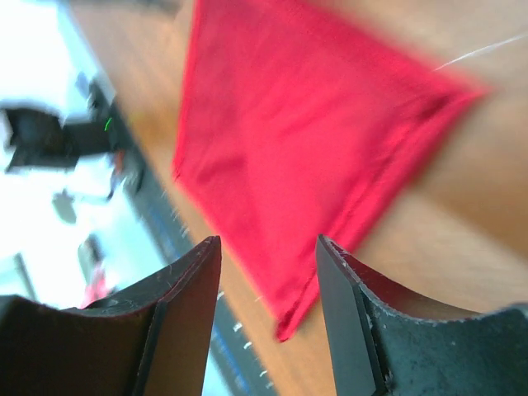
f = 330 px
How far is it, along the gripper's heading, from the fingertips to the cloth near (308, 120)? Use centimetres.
9.9 cm

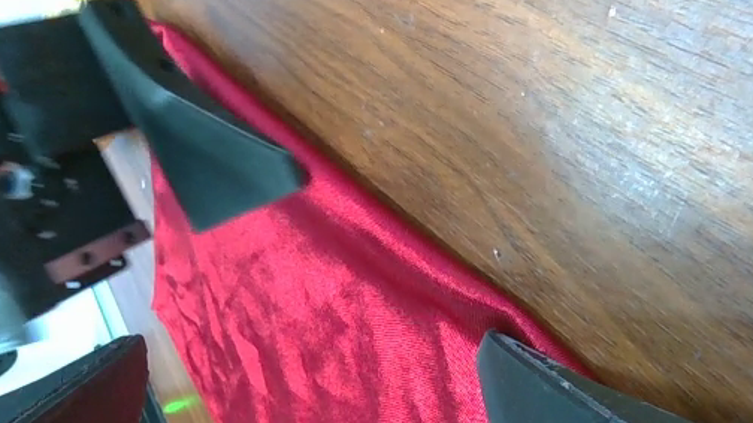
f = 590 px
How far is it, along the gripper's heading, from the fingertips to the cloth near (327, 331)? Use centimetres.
4.6 cm

